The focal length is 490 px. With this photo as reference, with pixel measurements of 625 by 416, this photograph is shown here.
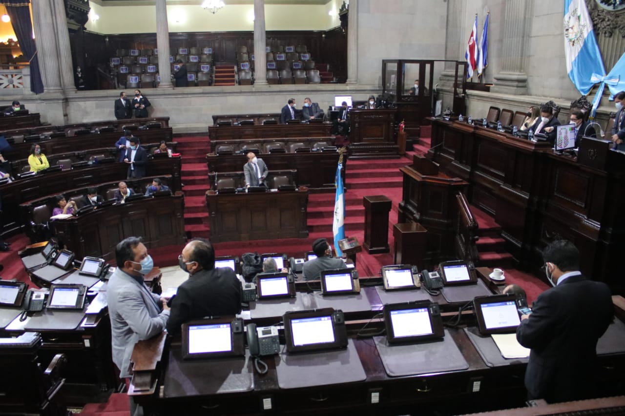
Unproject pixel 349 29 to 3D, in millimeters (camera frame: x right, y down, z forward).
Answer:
(1081, -5171, 14125)

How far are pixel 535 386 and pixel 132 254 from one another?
8.11 ft

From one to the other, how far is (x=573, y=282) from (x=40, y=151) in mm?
9156

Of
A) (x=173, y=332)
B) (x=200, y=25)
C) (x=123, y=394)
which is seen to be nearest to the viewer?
(x=173, y=332)

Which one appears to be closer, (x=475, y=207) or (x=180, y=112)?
(x=475, y=207)

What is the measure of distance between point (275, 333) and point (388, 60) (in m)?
11.8

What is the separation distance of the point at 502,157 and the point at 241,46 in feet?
41.6

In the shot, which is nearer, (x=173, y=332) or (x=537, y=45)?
(x=173, y=332)

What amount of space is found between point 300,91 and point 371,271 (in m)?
8.28

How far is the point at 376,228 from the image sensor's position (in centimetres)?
764

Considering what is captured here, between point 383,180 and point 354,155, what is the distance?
1341 mm

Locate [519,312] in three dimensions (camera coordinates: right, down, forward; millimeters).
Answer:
(1434, 728, 3385)

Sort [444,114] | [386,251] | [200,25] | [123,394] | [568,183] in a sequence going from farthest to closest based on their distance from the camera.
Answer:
[200,25] > [444,114] > [386,251] > [568,183] > [123,394]

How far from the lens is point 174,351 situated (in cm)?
299

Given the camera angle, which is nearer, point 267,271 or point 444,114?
point 267,271

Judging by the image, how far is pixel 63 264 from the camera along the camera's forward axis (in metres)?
5.36

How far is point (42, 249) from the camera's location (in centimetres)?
551

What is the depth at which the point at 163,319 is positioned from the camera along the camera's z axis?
3.11m

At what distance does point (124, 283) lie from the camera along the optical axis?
9.91 ft

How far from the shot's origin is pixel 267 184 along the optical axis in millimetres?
9180

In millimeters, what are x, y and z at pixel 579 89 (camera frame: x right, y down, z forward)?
(4650, -2055, 8492)

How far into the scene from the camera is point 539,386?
2686mm

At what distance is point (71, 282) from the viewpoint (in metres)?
5.00
